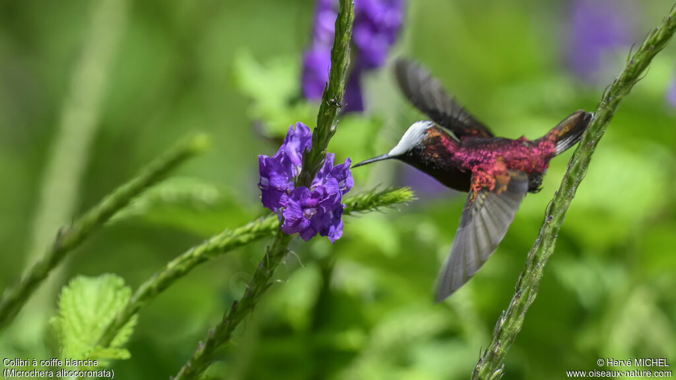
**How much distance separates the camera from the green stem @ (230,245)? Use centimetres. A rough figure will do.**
~25 cm

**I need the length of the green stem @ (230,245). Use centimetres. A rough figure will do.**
~8 cm

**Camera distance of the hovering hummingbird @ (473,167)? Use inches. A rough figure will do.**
~11 in

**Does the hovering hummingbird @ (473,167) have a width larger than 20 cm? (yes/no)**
no

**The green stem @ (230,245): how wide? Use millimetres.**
~5 mm

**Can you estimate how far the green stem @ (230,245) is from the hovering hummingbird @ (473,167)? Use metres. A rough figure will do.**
~0.07 m

